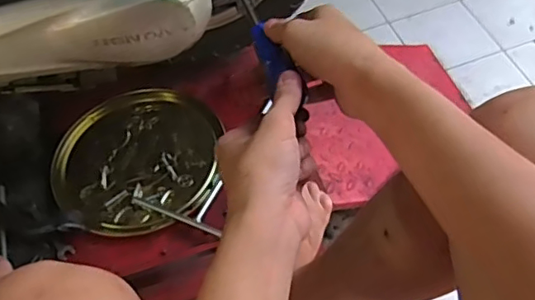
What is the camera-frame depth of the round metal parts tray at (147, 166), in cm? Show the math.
Edges: (49, 177), (219, 178)
Real span across the line of sight ≈ 25.5 cm
Apparent span = √((219 − 49)² + (178 − 177)²) = 170 px
Focal length ≈ 570 px
Depth = focal length × real span ÷ apparent span = 570 × 25.5 ÷ 170 = 85.5 cm
